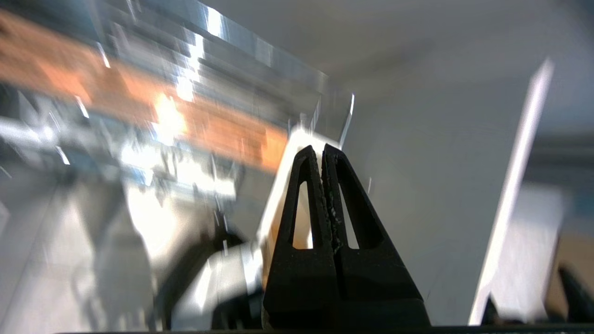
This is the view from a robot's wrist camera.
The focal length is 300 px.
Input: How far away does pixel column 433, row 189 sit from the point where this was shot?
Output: 11.5 inches from the camera.
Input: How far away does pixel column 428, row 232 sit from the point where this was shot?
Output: 11.1 inches from the camera.
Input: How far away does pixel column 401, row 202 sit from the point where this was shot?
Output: 12.6 inches from the camera.
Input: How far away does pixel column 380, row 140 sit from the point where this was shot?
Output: 15.1 inches from the camera.
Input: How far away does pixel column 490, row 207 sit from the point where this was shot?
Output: 9.5 inches from the camera.
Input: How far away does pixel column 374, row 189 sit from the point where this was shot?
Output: 14.3 inches from the camera.
